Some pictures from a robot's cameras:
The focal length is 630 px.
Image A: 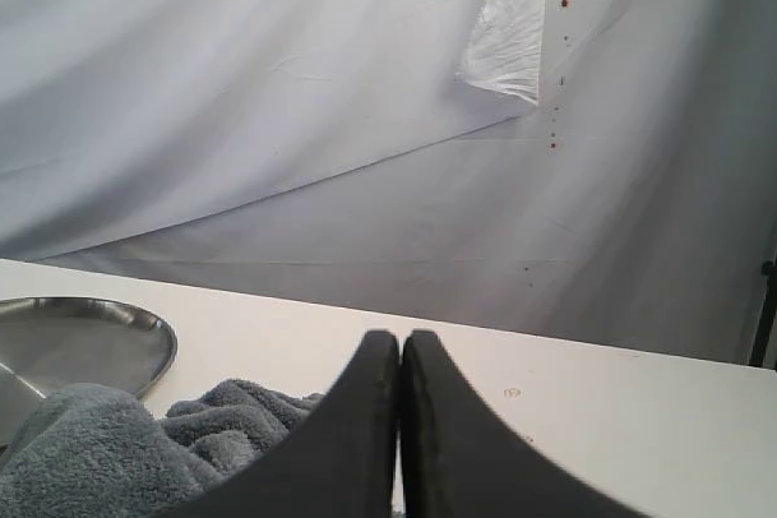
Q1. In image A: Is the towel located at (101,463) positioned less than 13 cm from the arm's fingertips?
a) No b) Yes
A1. a

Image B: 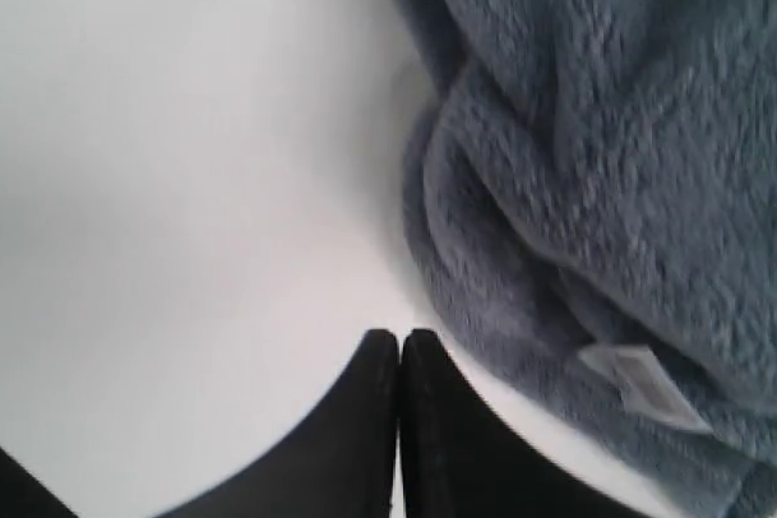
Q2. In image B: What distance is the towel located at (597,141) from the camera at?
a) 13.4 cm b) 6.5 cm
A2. a

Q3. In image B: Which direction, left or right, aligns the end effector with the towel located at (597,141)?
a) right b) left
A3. a

